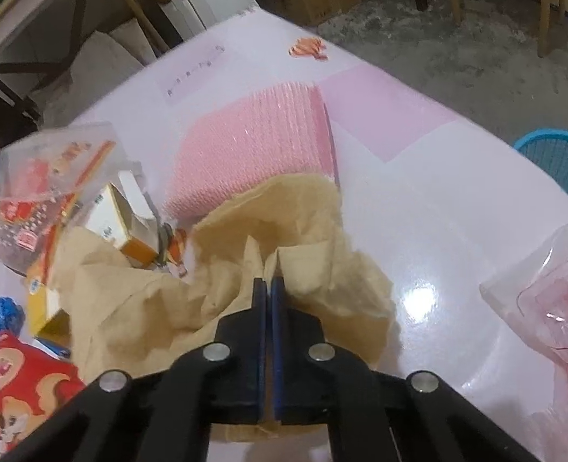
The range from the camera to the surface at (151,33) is 107 cm.
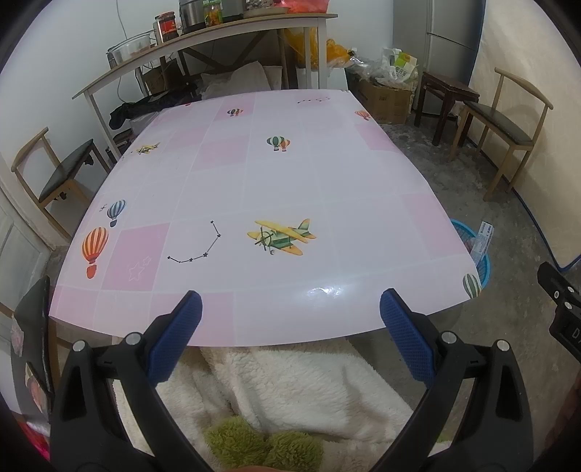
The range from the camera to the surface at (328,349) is 18 cm.
